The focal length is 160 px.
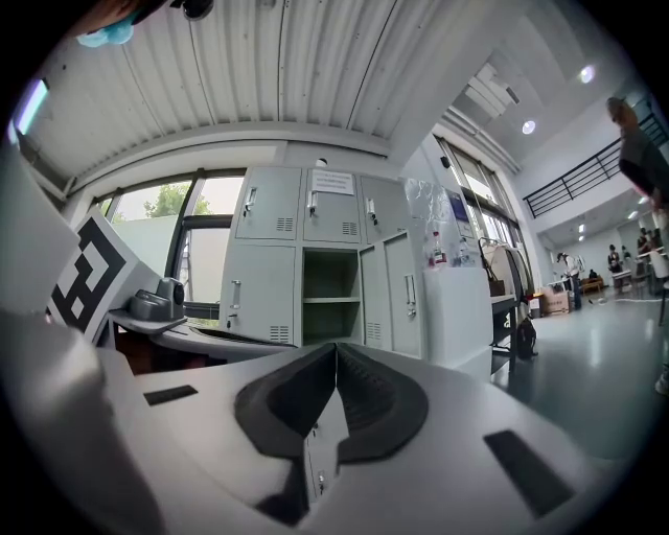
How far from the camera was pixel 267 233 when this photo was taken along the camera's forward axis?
2.060 feet

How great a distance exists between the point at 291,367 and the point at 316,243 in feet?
2.015

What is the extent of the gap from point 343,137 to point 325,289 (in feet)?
5.099

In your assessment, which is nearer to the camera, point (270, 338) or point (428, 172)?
point (270, 338)

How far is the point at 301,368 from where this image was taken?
0.072 meters

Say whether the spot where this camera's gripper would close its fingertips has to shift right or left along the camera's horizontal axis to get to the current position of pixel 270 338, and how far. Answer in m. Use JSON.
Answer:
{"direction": "left", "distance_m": 0.238}

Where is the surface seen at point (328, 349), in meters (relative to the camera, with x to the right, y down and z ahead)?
(-0.005, 0.057, 0.100)

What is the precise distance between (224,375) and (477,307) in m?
1.094

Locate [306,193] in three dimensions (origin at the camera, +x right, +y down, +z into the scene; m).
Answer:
(-0.140, -0.349, 0.714)

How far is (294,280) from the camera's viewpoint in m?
0.606

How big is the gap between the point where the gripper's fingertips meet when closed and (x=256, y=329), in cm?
54.5

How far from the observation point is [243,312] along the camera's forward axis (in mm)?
533

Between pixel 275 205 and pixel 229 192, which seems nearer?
pixel 275 205

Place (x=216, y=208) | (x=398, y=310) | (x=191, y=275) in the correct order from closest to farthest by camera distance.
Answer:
1. (x=398, y=310)
2. (x=191, y=275)
3. (x=216, y=208)

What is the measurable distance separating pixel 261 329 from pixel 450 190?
251.9 centimetres

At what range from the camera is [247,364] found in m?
0.063

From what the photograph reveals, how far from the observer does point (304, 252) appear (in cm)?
66.7

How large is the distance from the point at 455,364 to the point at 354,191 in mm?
1022

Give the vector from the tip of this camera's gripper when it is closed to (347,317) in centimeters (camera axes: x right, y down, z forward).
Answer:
(7.5, 24.4, 78.0)

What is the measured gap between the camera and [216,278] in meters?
1.253

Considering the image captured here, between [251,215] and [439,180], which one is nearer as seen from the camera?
[251,215]

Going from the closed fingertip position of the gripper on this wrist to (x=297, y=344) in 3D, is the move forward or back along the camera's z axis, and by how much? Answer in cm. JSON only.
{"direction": "forward", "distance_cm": 44.1}

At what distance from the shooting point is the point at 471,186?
2.599 m

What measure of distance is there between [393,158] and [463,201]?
3.959 feet

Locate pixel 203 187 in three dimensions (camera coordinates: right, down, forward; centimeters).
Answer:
(-149.5, -88.6, 135.5)

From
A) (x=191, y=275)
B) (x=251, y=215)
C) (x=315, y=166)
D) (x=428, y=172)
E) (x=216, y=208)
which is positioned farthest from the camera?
(x=428, y=172)

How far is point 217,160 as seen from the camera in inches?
50.53
